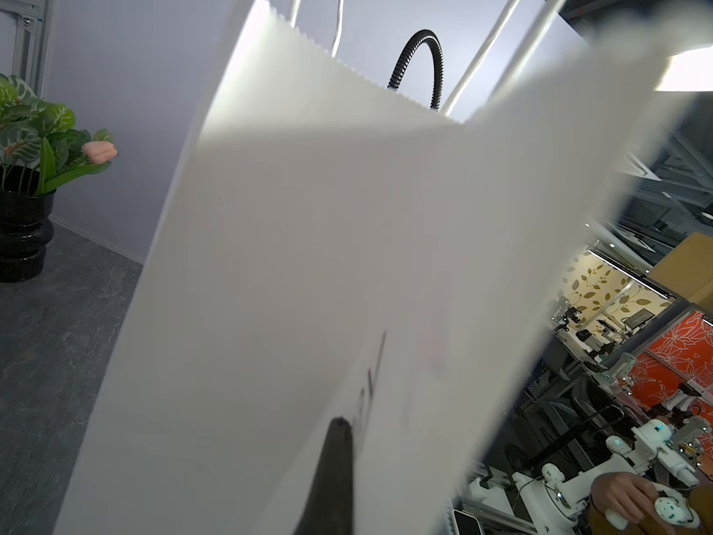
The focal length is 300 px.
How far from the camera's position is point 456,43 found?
631mm

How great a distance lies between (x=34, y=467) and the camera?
14.93 inches

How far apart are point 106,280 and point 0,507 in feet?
1.322

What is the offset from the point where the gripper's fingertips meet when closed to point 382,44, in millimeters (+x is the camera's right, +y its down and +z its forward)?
(57, -482, 523)

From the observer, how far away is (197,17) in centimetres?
57.5

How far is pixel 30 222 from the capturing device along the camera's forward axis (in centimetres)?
49.2

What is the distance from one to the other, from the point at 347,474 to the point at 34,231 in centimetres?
73.0

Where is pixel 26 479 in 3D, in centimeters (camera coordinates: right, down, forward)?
(-42.5, 25.5, 36.8)

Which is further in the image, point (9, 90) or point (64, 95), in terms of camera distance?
point (64, 95)

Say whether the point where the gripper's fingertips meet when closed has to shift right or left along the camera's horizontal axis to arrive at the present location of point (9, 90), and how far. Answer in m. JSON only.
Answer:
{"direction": "left", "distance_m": 0.534}

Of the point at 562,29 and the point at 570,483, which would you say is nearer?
the point at 562,29

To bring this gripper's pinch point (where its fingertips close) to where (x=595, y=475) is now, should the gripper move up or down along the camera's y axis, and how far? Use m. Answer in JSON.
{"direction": "down", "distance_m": 0.454}

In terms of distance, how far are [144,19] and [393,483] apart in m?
0.827

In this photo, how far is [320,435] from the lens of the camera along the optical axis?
12.2 centimetres

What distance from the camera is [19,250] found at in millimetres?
504

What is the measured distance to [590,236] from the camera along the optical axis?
7.4cm

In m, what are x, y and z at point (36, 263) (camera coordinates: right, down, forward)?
(-0.612, -0.007, 0.543)

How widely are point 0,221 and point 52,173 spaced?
110 mm

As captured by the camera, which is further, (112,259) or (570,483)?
(570,483)

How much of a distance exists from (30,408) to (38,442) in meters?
0.053

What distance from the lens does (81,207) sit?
26.78 inches

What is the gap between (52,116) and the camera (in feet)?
1.575

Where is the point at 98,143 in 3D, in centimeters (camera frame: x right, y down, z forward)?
(-44.1, -19.8, 48.8)

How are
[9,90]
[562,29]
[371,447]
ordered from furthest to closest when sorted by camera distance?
[562,29]
[9,90]
[371,447]

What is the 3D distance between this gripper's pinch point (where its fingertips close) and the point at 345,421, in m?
0.006

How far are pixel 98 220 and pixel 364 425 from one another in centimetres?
88.0

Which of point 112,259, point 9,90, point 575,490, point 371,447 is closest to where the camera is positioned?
point 371,447
